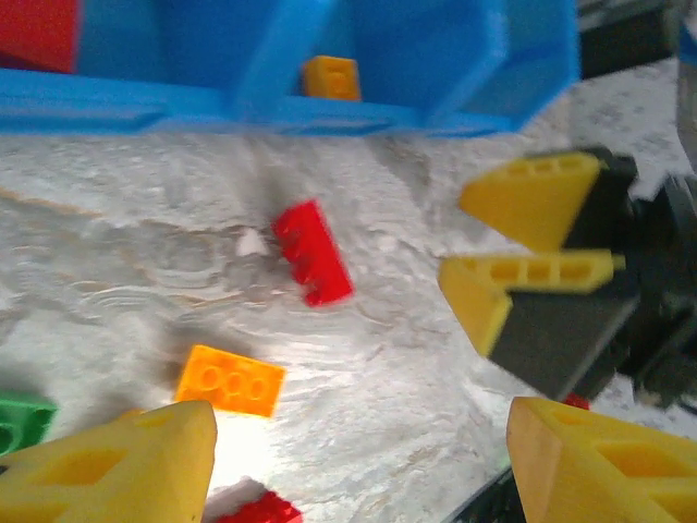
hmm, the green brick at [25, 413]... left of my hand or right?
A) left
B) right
A

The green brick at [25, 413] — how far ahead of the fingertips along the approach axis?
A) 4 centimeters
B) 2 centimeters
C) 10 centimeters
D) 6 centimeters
D

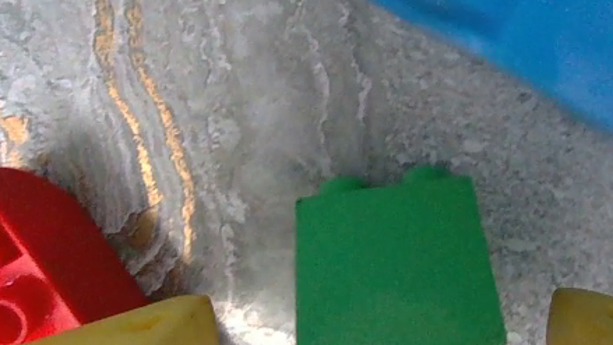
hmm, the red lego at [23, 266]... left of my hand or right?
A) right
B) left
B

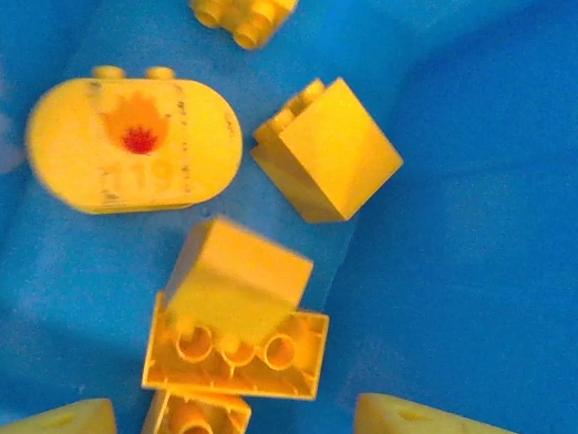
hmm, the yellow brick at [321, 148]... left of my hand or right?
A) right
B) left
A

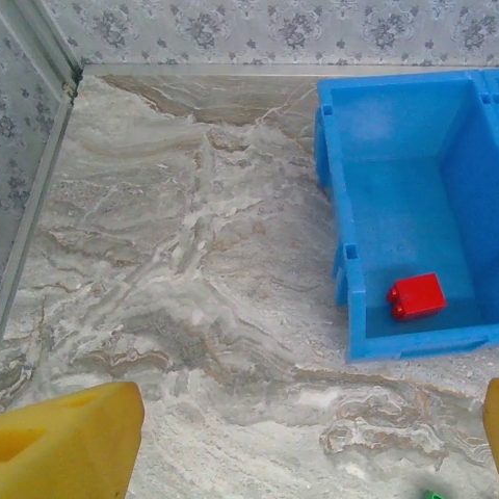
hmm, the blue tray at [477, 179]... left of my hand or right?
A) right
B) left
A

